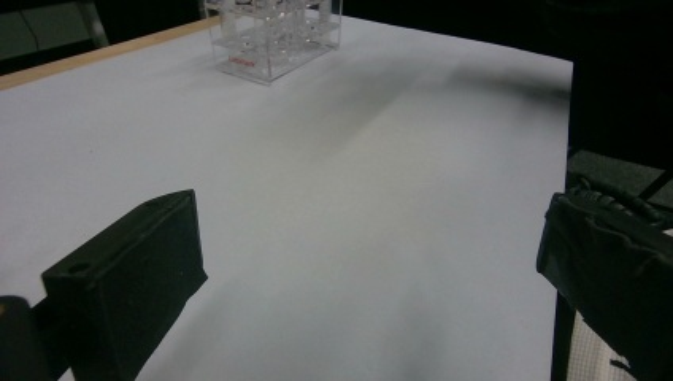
Depth reading at the point at column 396, row 316?
Answer: 175 millimetres.
Report the depth value at the point at column 111, row 26.
Answer: 1986 millimetres.
Estimate how far from the lens the point at column 594, row 365 is.
Answer: 158 millimetres.
Estimate depth: the point at column 121, row 123.
Answer: 304 millimetres.
Quick one: depth of the point at column 480, row 177?
Answer: 267 millimetres.
What's the distance from my viewpoint to the point at column 383, row 142?
Answer: 300 millimetres.
How far is the point at column 500, row 89 from me, looking through this camera?
Answer: 394 millimetres.
